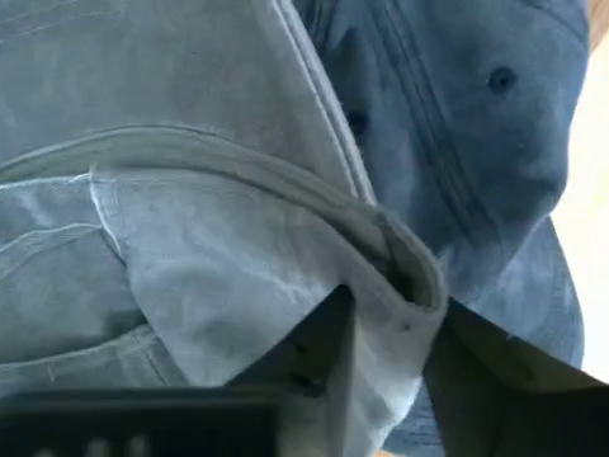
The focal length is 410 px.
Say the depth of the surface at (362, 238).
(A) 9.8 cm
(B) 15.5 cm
A
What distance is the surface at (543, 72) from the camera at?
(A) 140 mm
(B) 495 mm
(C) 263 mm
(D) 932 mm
A
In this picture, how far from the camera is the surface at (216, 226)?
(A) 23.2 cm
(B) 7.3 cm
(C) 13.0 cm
C
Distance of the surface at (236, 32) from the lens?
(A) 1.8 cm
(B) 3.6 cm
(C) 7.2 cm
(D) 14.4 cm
D
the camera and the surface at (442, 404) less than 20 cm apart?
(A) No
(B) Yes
B
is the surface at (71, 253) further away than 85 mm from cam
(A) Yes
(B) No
A
